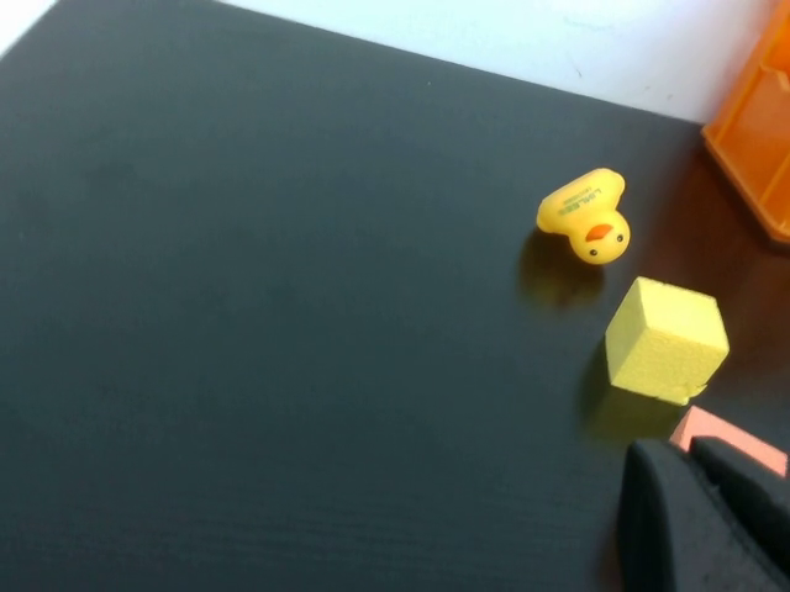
Question: If the photo were rotated a quarter turn counterclockwise, would the duck end up nearer the top or bottom?
Answer: top

Question: If the image is revealed gradually from the bottom up, which of the yellow cube at [668, 345] or the duck appears first?
Answer: the yellow cube

Question: To keep the duck in view, which half of the photo should you cover, the left or right?
Answer: left

